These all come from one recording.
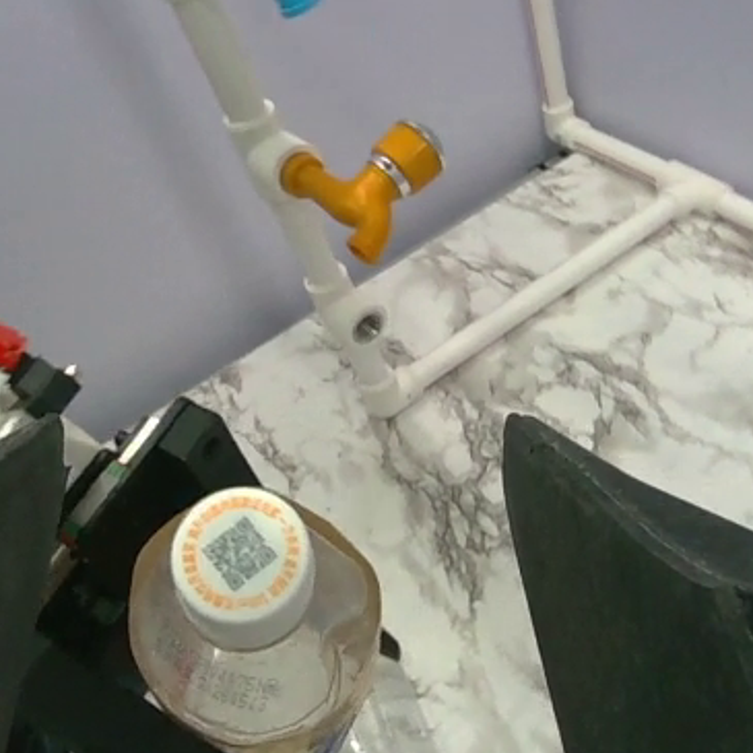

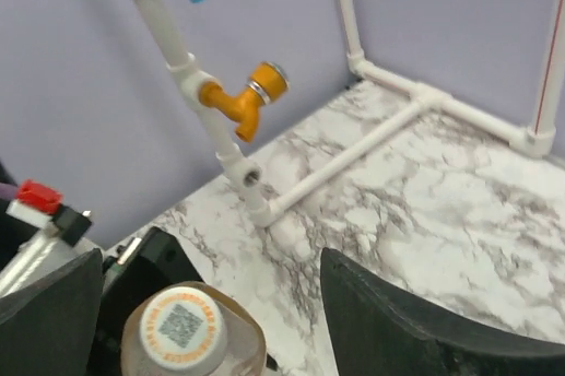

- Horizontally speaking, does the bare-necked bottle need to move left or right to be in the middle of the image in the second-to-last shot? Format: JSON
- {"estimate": "right"}
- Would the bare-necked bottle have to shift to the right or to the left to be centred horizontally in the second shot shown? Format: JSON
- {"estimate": "right"}
